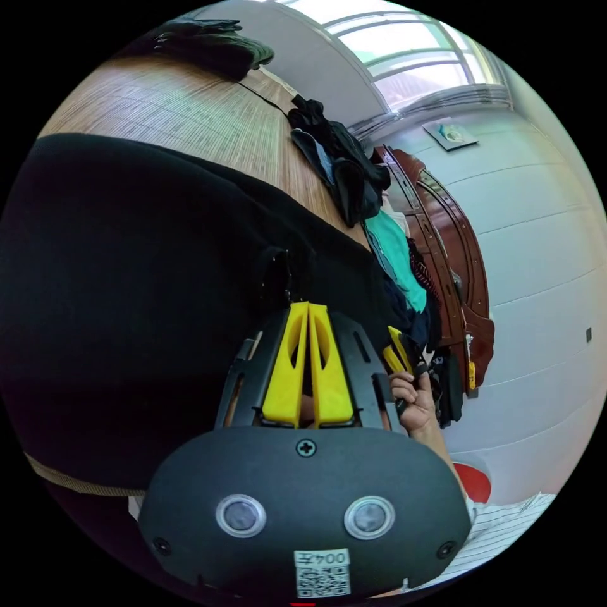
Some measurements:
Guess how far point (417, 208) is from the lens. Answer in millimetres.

1129 millimetres.

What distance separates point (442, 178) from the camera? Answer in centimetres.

111.5 centimetres.

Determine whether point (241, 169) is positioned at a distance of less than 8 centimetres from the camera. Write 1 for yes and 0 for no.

0

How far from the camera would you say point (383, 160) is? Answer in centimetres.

131.5 centimetres.

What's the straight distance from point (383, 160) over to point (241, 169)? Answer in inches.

75.6 inches.

